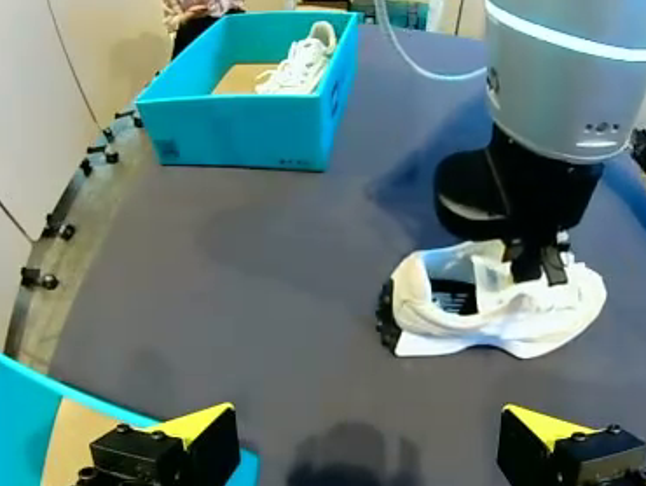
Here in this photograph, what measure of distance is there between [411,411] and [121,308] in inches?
15.56

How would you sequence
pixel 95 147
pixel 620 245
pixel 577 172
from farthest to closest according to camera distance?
pixel 95 147
pixel 620 245
pixel 577 172

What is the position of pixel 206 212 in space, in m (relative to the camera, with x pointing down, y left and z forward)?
(-0.047, 0.175, 0.537)

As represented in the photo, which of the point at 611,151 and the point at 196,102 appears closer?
the point at 611,151

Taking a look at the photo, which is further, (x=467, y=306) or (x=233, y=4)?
(x=233, y=4)

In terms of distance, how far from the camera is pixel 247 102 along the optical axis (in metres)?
0.476

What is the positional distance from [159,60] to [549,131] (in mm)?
2861

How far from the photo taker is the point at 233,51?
0.780 metres

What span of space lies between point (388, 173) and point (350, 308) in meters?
0.237

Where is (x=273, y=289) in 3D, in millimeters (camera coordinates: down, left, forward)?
(57, 62, 455)

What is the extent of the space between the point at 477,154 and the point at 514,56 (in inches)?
4.81

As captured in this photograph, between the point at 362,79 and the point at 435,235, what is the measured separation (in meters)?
0.431

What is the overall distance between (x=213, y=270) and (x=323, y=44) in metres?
0.491

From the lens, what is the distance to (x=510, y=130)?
0.179m

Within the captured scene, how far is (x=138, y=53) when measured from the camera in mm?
2055

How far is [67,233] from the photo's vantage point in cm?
157.2

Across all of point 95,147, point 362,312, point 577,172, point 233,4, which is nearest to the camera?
point 577,172

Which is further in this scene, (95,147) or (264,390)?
(95,147)

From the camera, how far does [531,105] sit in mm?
154

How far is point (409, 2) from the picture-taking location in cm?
178.2

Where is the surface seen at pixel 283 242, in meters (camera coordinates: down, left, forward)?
(-0.001, 0.053, 0.495)

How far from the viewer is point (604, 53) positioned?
4.23 inches

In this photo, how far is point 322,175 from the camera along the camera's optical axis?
56.6 centimetres
